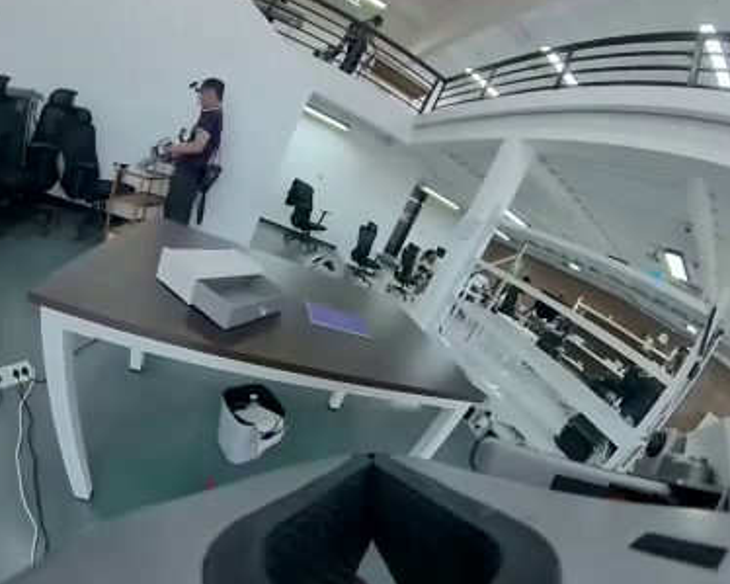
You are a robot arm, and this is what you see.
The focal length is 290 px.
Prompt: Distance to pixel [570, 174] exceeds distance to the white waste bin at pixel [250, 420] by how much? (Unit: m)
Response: 2.07

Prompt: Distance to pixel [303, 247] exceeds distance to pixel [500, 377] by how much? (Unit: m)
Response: 2.51

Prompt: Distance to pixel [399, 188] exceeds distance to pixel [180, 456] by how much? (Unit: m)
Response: 5.26

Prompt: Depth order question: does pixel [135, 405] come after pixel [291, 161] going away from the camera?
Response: no

